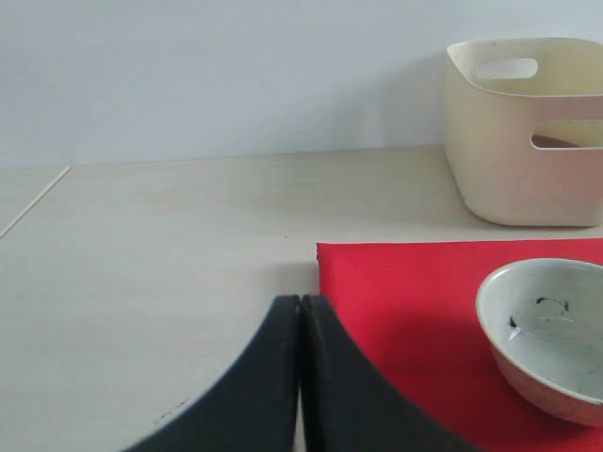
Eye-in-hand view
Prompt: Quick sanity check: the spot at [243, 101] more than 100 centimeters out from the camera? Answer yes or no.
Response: no

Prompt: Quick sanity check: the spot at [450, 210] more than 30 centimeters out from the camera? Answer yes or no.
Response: yes

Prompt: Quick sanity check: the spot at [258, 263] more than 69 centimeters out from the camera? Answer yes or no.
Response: no

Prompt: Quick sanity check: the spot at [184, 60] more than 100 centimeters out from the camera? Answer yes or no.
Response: no

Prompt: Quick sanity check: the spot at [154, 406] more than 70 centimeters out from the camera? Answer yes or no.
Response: no

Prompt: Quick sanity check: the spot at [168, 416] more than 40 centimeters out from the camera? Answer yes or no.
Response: no

